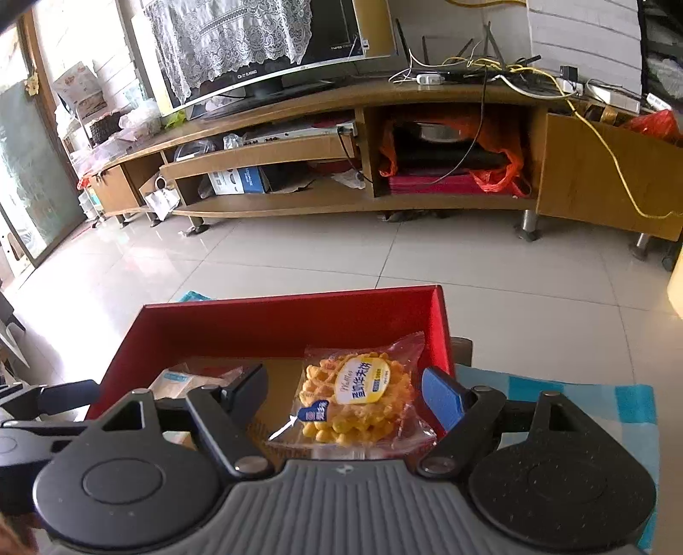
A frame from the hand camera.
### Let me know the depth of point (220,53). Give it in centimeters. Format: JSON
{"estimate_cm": 73.3}

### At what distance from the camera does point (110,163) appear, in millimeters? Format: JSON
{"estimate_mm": 1043}

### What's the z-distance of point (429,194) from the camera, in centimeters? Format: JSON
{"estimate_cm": 71.2}

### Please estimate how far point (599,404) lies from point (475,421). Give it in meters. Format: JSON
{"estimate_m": 0.227}

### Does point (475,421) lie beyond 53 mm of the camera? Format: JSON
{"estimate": true}

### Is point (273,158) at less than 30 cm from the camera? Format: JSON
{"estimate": false}

